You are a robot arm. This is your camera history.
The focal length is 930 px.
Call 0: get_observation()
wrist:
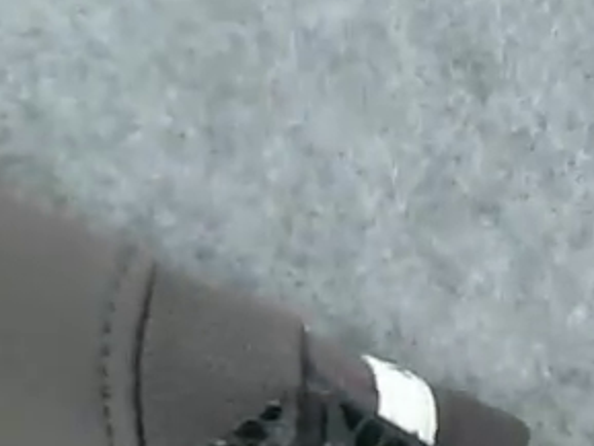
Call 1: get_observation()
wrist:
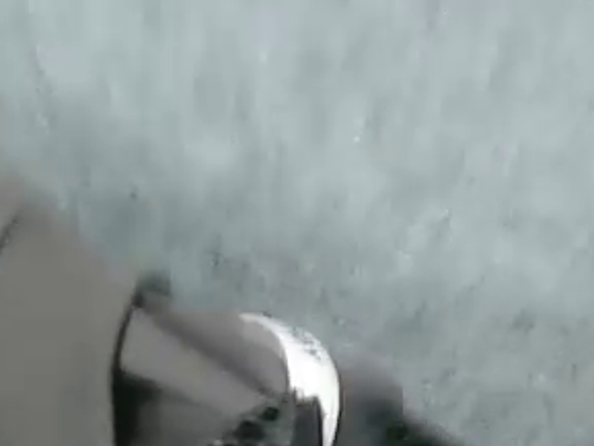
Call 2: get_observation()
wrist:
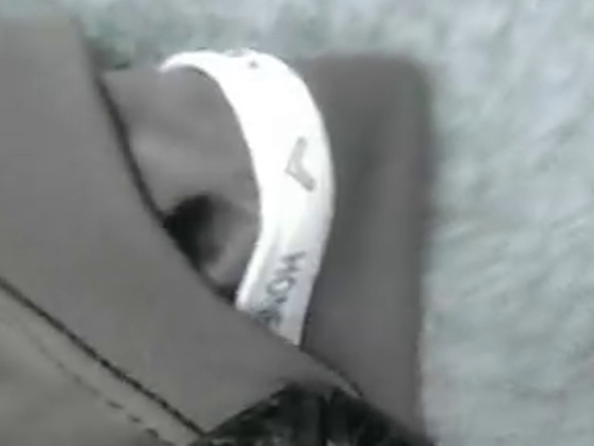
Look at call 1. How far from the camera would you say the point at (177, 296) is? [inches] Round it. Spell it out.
Eight inches.
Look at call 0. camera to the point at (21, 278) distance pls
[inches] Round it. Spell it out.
Five inches.
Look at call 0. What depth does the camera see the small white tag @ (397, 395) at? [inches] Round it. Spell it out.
Five inches.
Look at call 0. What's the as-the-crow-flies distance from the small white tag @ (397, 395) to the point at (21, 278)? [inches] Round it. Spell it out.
Two inches.
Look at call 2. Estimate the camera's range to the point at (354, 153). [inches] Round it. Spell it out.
Five inches.
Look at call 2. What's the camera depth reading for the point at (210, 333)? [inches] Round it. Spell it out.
Five inches.
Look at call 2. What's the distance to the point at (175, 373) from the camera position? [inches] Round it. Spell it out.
Five inches.
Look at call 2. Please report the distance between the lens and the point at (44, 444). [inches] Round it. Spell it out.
Five inches.
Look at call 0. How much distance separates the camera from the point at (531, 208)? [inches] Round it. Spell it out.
Five inches.
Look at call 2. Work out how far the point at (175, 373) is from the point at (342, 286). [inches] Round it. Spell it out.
One inch.
